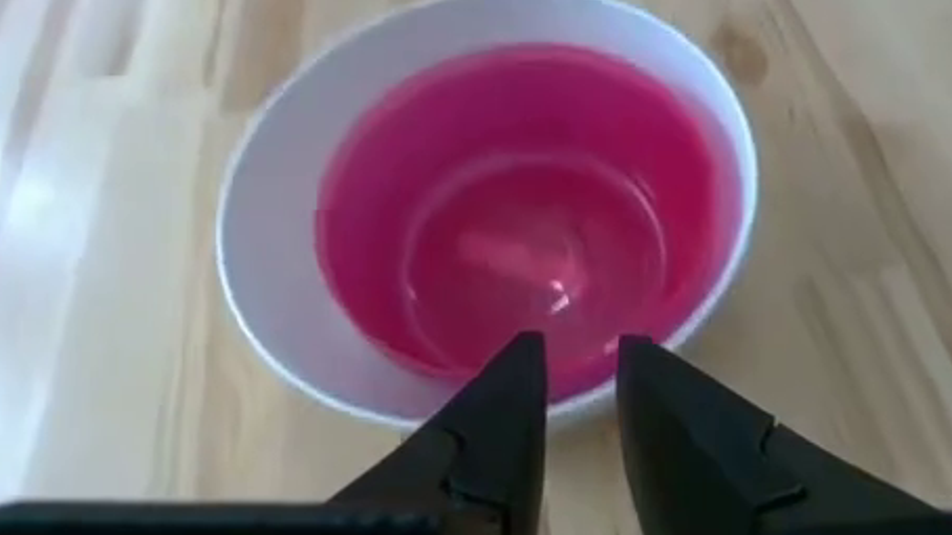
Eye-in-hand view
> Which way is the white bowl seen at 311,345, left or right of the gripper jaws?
Left
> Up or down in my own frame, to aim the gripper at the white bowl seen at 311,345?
Down
